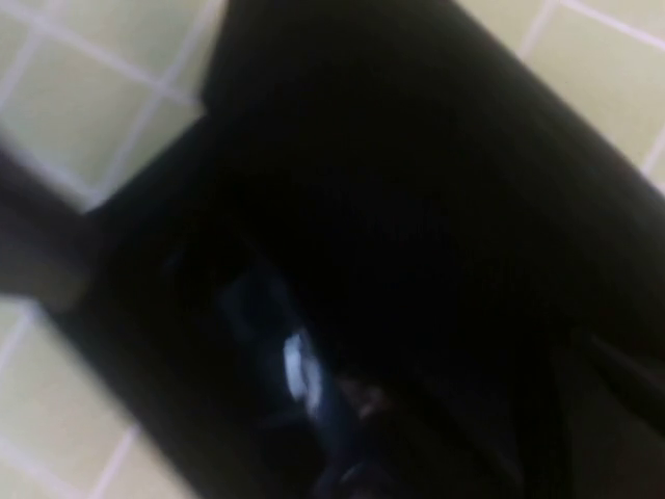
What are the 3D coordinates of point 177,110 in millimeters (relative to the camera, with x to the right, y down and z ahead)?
(-50, -50, 208)

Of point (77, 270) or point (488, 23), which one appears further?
point (488, 23)

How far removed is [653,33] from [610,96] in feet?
0.09

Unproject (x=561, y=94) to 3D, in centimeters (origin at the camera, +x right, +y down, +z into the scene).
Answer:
(7.0, -5.1, 19.3)

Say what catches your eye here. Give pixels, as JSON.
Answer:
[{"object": "lid", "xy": [416, 156]}]

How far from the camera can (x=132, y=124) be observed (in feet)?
0.69

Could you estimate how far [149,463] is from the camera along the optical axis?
191 mm

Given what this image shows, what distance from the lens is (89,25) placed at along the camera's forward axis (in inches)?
8.57

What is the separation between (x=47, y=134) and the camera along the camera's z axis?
0.700ft

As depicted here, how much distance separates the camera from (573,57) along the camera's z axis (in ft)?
0.64

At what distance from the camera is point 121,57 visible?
0.704 feet

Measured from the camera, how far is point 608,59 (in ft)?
0.65

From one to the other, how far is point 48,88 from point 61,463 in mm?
123

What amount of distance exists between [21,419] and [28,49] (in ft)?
0.41

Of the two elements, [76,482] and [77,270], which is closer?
[77,270]

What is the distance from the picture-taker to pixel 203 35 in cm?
21.0

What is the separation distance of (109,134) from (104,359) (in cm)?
7.8
